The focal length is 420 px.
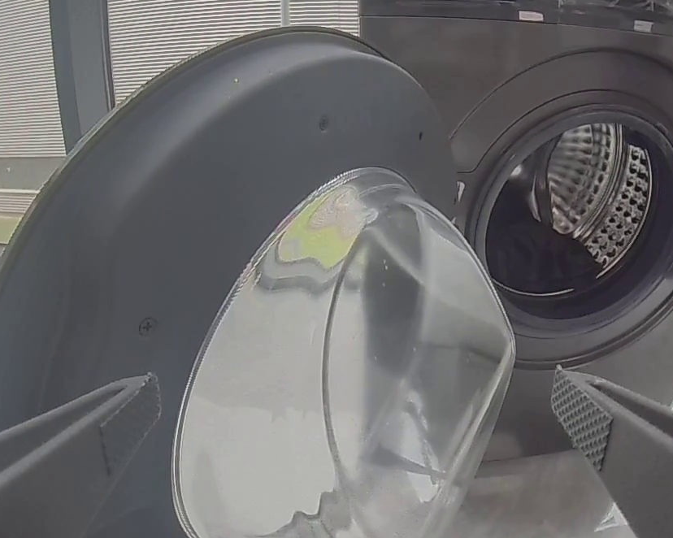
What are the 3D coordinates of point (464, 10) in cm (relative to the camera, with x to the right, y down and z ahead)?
(13.4, -26.0, 36.7)

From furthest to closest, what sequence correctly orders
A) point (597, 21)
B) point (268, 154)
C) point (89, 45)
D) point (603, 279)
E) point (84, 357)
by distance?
point (89, 45), point (603, 279), point (597, 21), point (268, 154), point (84, 357)

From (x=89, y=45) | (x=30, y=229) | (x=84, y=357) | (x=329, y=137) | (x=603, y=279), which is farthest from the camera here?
(x=89, y=45)

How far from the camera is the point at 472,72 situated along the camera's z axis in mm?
403

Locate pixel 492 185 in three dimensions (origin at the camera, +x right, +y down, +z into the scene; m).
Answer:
(0.183, -0.093, 0.472)

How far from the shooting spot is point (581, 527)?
602mm

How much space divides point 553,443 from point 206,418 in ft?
2.363

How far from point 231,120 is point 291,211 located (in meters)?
0.063

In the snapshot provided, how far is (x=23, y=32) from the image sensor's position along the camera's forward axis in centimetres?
93.1

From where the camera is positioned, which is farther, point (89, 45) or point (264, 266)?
point (89, 45)

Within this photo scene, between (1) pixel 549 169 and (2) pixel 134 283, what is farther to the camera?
(1) pixel 549 169

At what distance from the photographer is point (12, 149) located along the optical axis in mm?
1136

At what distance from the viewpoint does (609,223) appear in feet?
2.080

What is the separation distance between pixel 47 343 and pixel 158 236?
0.056 m

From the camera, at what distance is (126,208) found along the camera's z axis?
0.139 metres

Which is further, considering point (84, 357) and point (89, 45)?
point (89, 45)

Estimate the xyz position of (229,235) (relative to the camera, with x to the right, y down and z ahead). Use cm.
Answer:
(-4.7, -1.4, 18.4)

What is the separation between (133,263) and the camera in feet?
0.487

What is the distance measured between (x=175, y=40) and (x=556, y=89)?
98.7cm

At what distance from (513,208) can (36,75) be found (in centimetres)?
131.9

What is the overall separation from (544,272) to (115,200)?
640mm

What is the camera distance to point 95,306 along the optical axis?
0.143 m

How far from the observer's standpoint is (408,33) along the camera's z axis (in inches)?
15.12
